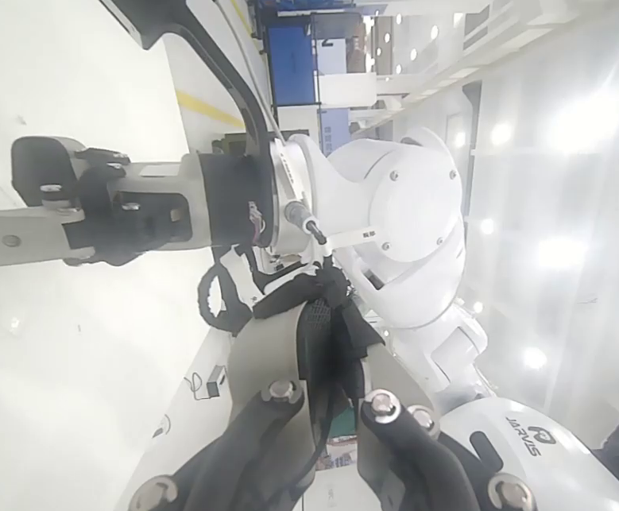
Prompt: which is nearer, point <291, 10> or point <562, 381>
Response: Point <562, 381>

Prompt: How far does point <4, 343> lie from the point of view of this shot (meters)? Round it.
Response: 0.3 m

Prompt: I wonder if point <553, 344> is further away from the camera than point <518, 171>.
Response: Nope

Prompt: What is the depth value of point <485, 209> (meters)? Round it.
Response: 5.7 m

